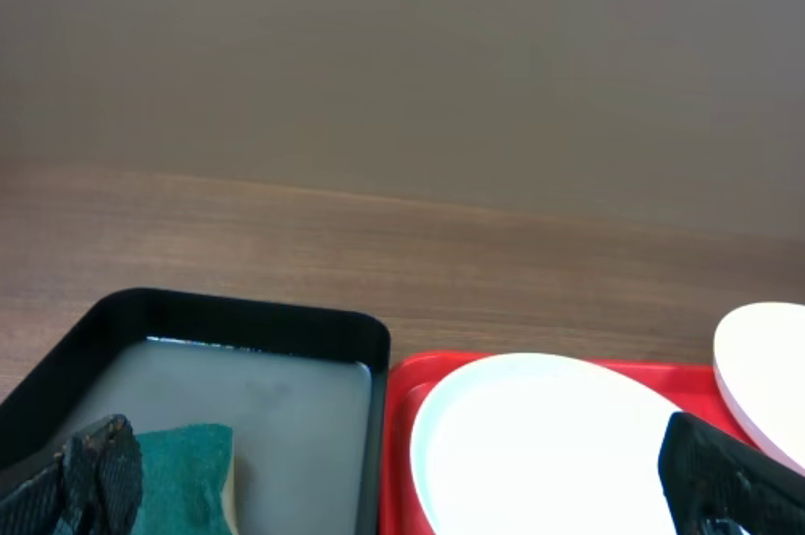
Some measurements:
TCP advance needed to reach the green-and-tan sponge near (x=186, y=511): 8.1 cm
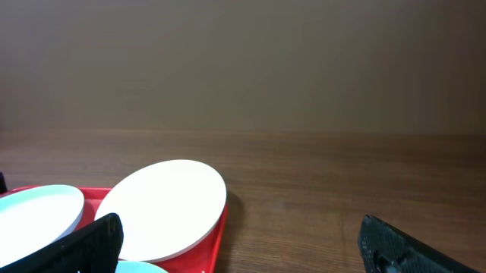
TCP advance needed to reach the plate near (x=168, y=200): 23.6 cm
